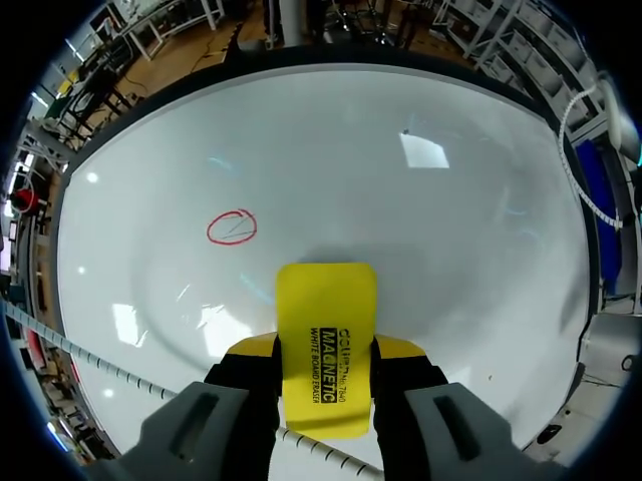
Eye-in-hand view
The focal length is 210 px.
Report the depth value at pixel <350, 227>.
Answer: Approximately 13.0 centimetres
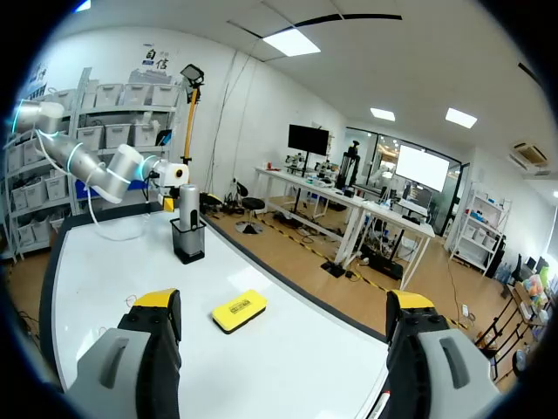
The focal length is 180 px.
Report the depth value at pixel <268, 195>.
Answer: Approximately 298.7 centimetres
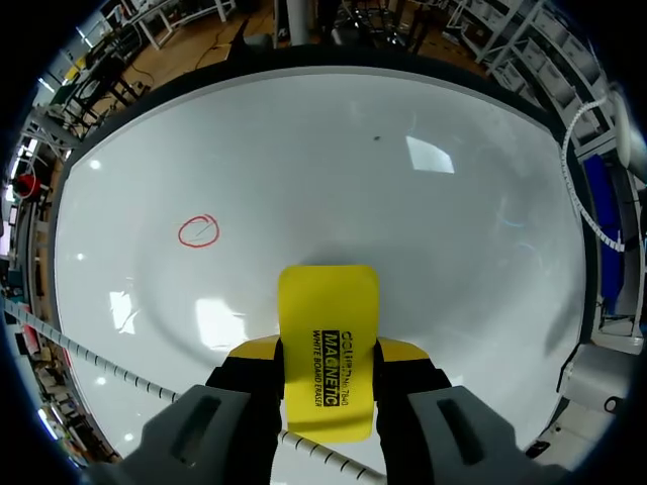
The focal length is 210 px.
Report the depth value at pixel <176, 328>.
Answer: Approximately 12.3 centimetres
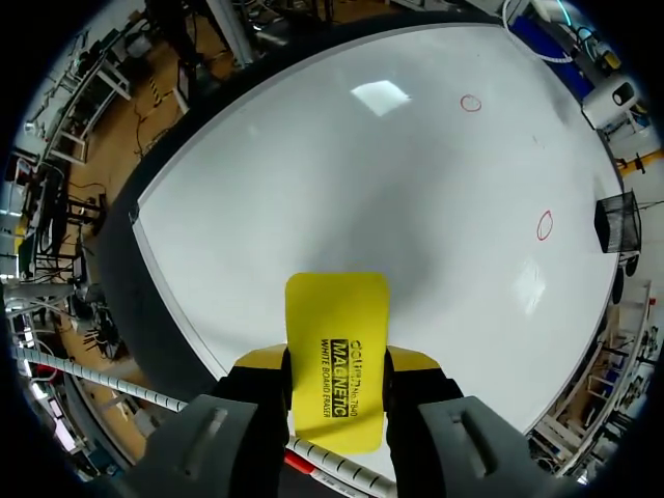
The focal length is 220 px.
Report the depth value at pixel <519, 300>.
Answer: Approximately 15.7 centimetres
